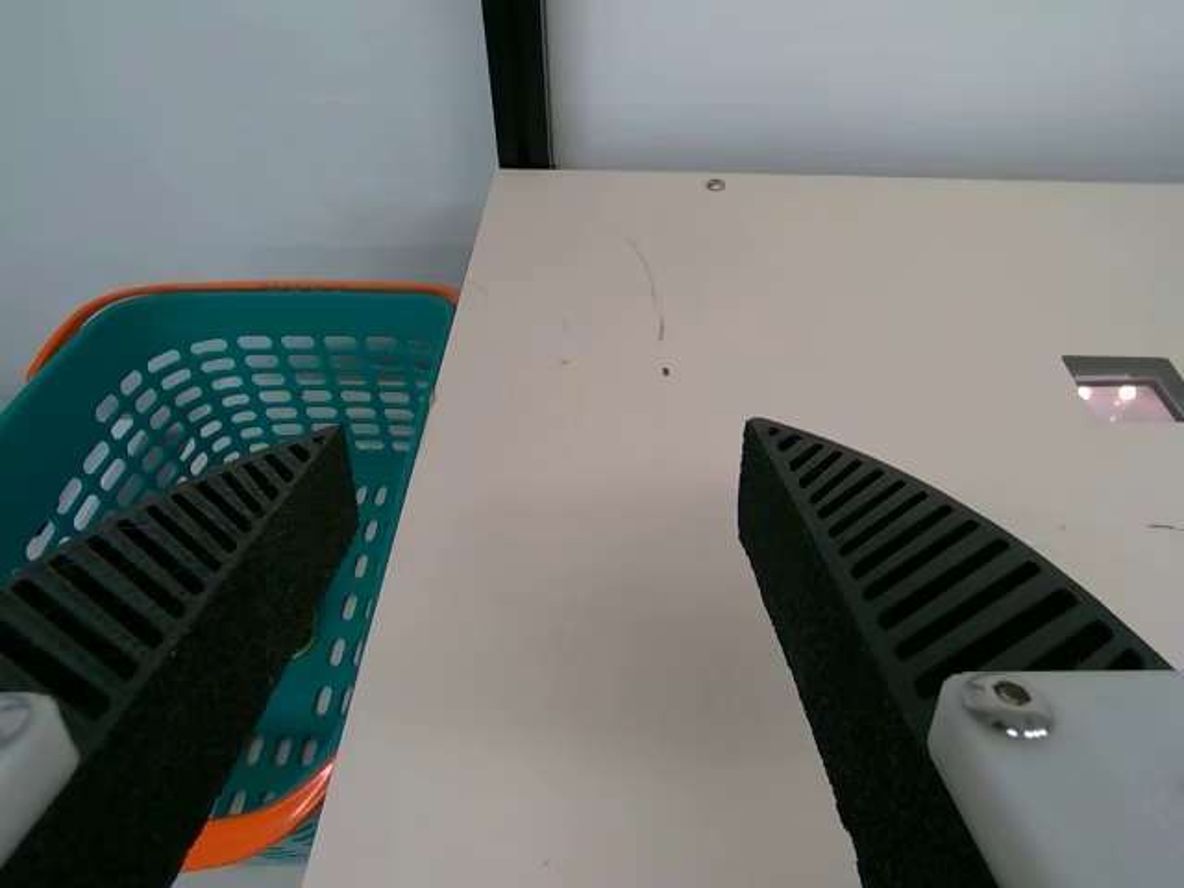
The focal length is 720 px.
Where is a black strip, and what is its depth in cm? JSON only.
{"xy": [504, 50], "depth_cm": 47.8}
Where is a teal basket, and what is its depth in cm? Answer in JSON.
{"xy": [178, 383], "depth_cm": 56.4}
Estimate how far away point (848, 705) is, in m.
0.088
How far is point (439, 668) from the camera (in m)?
0.291
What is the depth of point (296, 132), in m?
0.566
